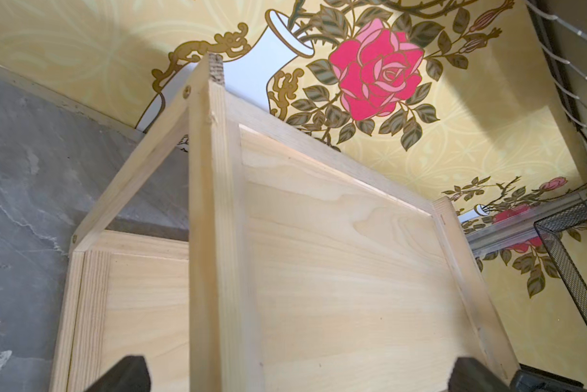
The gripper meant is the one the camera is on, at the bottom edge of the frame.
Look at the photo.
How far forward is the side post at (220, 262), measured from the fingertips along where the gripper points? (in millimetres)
Approximately 40 mm.
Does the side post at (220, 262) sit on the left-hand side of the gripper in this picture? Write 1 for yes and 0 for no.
1
